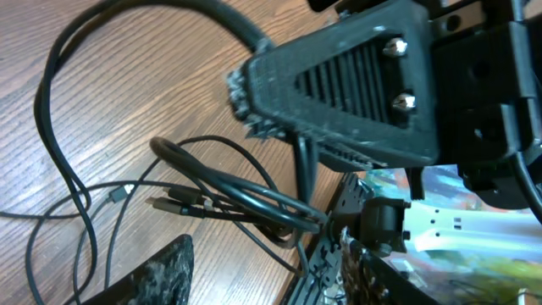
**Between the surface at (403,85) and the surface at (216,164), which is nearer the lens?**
The surface at (403,85).

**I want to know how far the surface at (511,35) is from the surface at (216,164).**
Approx. 39.6 centimeters.

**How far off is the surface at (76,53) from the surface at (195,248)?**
Approx. 31.1 centimeters.

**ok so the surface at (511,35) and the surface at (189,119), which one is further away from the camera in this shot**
The surface at (189,119).

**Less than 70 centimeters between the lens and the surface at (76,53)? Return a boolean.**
True

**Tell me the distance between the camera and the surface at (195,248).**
Approx. 39.2 centimeters.

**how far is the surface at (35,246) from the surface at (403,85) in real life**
Approx. 38.1 centimeters.

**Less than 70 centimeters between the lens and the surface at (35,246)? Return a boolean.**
True

